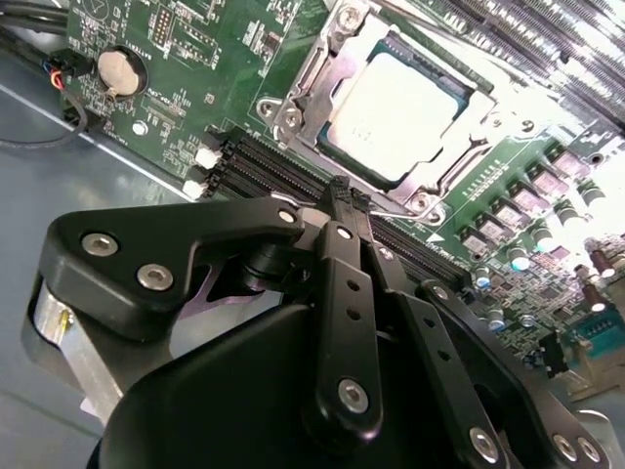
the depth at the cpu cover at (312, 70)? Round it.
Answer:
16 centimetres
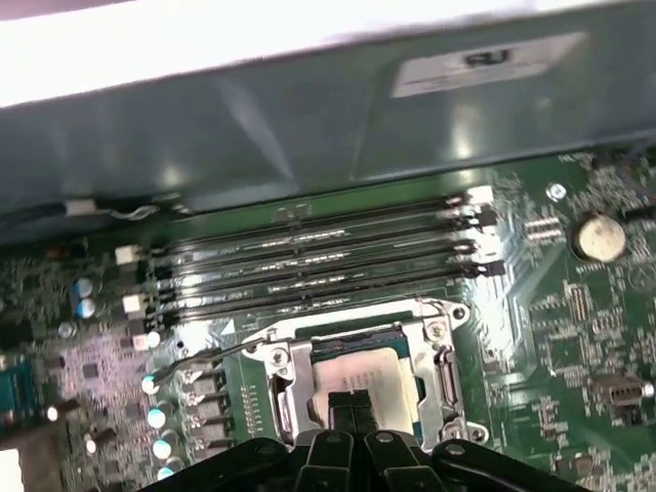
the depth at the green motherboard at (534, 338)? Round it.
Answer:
18 centimetres
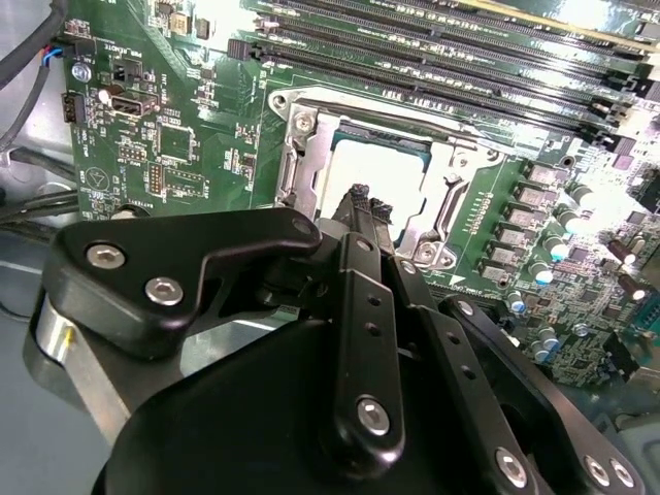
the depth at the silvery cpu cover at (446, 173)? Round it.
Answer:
18 centimetres
